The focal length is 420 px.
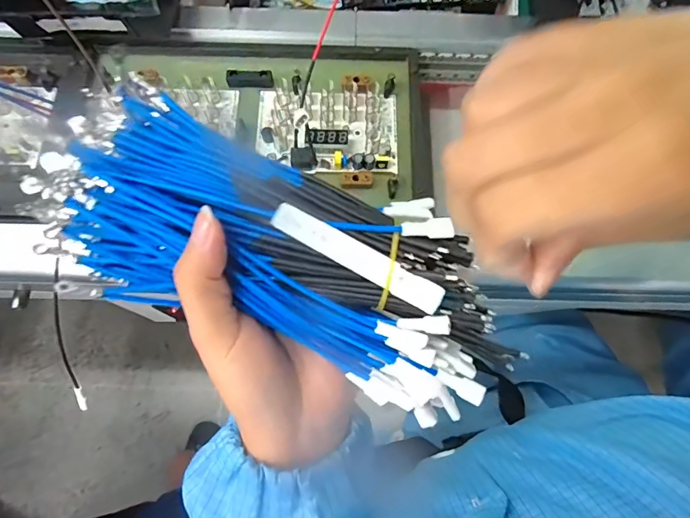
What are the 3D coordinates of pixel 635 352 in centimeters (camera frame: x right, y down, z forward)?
(78.1, 25.2, 114.6)

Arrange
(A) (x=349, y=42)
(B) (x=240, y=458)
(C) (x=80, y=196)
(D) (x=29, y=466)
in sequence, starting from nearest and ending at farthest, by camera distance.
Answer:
(C) (x=80, y=196) → (B) (x=240, y=458) → (A) (x=349, y=42) → (D) (x=29, y=466)

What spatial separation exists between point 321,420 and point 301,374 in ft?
0.08

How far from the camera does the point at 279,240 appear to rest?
187mm

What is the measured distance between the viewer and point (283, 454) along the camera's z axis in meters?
0.19

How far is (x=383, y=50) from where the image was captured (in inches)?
17.15

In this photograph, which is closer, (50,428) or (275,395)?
(275,395)

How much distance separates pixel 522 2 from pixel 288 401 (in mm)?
495

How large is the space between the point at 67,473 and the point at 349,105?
1.11m

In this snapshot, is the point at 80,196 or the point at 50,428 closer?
the point at 80,196

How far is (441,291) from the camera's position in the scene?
177 millimetres

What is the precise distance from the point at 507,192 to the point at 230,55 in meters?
0.40

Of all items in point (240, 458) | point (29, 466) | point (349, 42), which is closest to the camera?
point (240, 458)

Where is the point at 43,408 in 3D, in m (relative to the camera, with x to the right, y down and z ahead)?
(-0.747, 0.369, 1.041)

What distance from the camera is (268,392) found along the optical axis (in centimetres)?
18.4

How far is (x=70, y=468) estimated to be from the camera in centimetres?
101.5

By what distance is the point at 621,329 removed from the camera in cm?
115.5

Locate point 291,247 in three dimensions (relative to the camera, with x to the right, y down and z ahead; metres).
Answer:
(-0.024, -0.005, 0.187)

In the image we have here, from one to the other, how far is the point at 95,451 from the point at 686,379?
1.27 metres

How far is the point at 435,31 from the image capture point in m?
0.45

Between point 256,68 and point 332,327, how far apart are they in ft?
1.09

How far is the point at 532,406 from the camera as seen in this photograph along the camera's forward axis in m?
0.42

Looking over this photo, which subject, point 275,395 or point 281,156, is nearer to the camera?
point 275,395
